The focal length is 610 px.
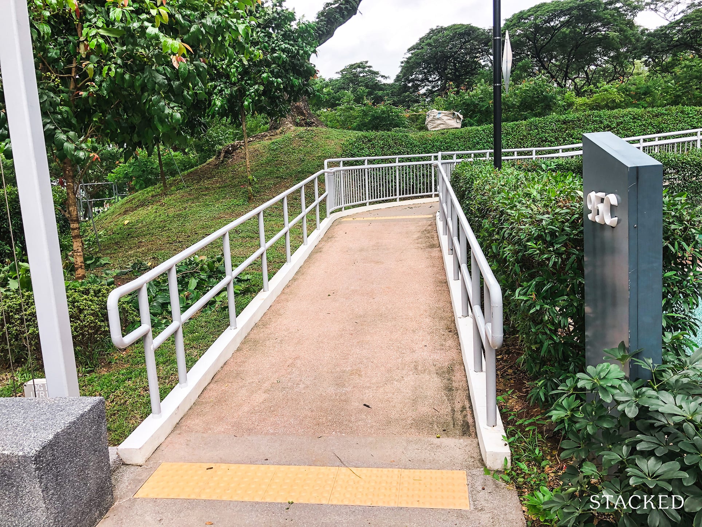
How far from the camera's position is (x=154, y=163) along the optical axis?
26.1m

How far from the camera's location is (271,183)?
709 inches

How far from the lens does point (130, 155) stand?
25.0 ft

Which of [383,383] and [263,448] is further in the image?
[383,383]

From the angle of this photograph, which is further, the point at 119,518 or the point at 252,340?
the point at 252,340

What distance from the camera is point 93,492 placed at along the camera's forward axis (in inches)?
114

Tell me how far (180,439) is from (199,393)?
2.28ft

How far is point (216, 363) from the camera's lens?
4.80m

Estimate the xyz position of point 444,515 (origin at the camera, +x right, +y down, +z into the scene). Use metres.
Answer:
(0.44, 1.19, 2.87)

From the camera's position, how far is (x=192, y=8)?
23.3ft

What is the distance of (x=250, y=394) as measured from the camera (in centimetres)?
442

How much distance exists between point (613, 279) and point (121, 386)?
3.83 meters

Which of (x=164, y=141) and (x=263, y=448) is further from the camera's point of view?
(x=164, y=141)

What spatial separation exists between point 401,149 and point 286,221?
13.9 m

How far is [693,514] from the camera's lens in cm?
215

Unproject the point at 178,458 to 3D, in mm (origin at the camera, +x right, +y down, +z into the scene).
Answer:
(-996, 1129, 3514)

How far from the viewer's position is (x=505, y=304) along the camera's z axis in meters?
4.52

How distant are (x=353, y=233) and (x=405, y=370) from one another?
5981mm

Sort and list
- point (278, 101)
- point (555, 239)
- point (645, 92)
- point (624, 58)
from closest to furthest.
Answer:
point (555, 239) → point (278, 101) → point (645, 92) → point (624, 58)

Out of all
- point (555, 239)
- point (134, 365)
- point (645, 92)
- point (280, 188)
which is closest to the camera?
point (555, 239)

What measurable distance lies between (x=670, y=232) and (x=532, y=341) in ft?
3.06

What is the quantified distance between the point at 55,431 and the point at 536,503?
220 cm

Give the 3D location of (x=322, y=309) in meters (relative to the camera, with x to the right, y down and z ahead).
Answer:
(-0.30, 0.48, 6.39)
